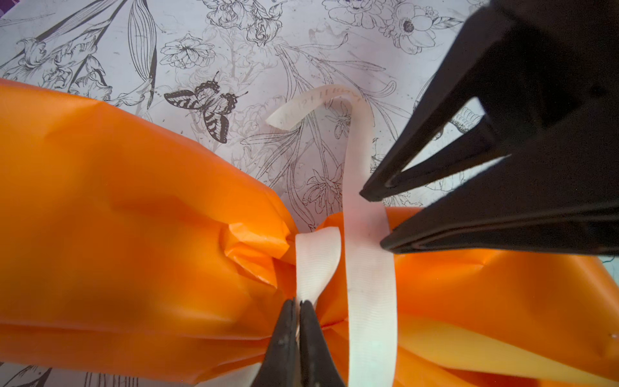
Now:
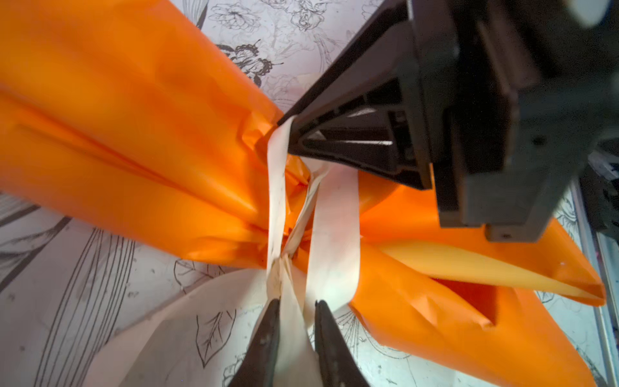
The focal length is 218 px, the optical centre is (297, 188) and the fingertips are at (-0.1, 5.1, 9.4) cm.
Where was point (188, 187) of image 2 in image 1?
[167, 330]
